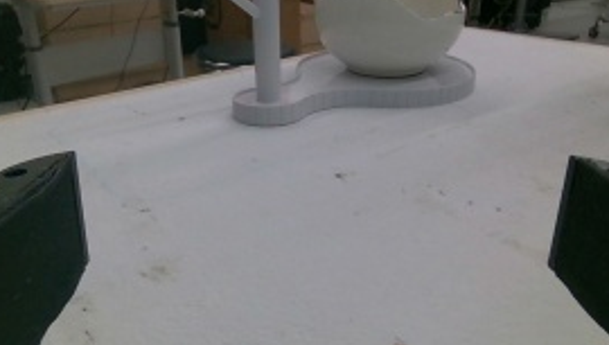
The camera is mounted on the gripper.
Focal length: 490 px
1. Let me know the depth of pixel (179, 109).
40.8 centimetres
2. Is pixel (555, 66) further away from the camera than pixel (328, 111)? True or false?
true
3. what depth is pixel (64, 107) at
41.1 centimetres
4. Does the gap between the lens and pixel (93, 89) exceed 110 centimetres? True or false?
true
